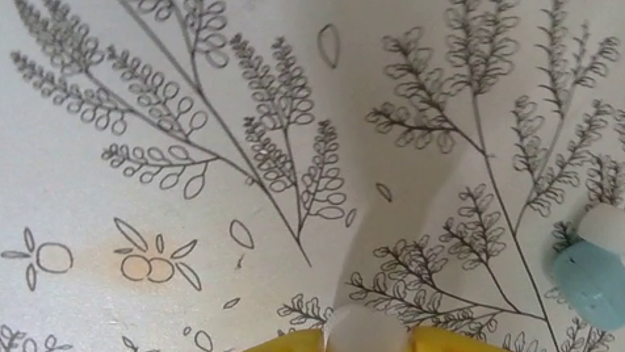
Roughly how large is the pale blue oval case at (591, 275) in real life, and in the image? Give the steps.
Actual span ≈ 2.0 cm
Edge pixels: (571, 245), (624, 325)
Span in pixels = √((624 − 571)² + (325 − 245)²) = 96 px
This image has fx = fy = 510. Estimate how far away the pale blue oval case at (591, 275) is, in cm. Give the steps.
Distance from the camera = focal length × actual span ÷ span in pixels = 510 × 2.0 ÷ 96 = 10.6 cm
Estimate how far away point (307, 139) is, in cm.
9.0
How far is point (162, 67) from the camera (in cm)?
7.9
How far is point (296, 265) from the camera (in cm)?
9.8
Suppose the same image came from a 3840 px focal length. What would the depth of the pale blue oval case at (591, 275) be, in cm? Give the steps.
Distance from the camera = focal length × actual span ÷ span in pixels = 3840 × 2.0 ÷ 96 = 80.0 cm
